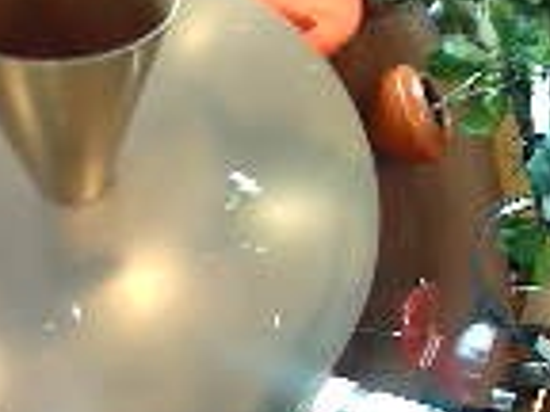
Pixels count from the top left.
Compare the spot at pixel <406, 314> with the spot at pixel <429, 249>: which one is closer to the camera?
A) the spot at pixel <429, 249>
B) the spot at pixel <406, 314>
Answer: B
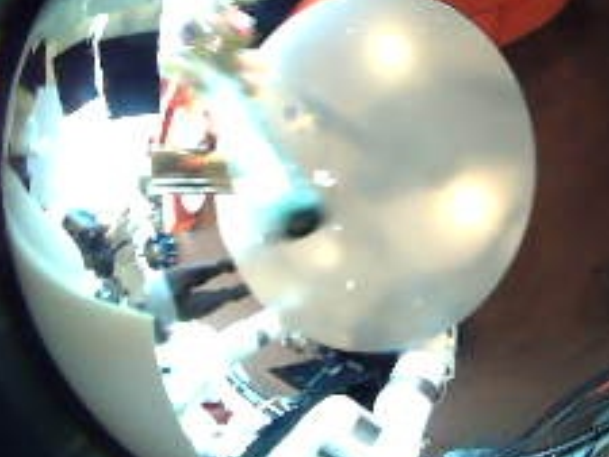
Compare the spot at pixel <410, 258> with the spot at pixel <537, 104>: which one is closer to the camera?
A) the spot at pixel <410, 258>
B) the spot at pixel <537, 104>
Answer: A
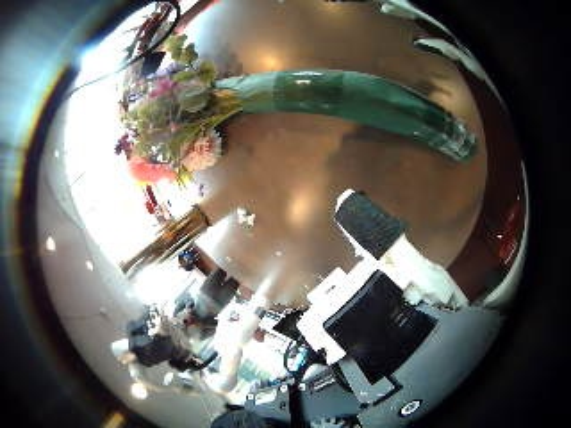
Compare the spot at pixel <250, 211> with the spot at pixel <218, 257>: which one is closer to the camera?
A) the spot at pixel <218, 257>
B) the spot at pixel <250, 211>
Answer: B
